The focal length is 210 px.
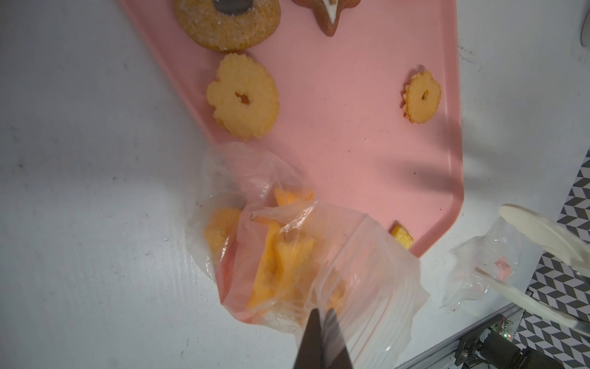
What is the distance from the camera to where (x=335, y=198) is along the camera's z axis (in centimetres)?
18.5

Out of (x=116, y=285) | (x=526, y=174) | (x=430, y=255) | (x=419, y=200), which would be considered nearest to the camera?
(x=116, y=285)

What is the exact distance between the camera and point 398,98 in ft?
0.617

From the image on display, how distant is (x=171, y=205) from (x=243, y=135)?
0.062 metres

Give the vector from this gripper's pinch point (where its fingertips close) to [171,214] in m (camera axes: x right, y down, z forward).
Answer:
(-0.087, -0.038, 0.036)

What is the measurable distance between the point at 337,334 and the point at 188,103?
0.130m

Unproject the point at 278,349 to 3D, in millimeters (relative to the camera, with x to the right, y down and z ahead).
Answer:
(-30, 147, 209)

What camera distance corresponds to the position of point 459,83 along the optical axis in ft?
0.683

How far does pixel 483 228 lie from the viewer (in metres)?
0.348

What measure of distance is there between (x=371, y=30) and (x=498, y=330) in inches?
27.26

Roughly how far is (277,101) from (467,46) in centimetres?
22.0

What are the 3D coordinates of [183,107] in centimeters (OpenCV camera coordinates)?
(-7.2, -4.7, 12.0)

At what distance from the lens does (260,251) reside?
0.102 meters

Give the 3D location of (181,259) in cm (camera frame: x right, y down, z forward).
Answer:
(-8.7, 4.2, 14.1)

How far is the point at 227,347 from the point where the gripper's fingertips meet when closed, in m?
0.132

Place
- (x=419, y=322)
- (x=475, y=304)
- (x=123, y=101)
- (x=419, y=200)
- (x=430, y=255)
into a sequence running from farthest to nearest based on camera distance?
(x=475, y=304) > (x=419, y=322) > (x=430, y=255) > (x=419, y=200) > (x=123, y=101)

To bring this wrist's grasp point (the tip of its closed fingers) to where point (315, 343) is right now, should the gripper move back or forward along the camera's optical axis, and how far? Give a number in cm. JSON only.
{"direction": "back", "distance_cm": 2.5}

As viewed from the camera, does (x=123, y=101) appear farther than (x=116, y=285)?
No

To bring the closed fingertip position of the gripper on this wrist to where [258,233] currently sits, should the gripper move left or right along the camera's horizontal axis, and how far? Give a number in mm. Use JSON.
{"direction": "left", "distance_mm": 25}

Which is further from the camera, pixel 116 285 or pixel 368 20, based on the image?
pixel 368 20

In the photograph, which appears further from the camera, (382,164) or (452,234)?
(452,234)

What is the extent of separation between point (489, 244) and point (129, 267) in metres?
0.500

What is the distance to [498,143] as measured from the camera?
29.9 centimetres

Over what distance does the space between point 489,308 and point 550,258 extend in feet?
0.998

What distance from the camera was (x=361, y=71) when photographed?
16.4 centimetres

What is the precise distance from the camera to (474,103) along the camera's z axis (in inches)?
9.70

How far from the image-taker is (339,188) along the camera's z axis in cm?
18.4
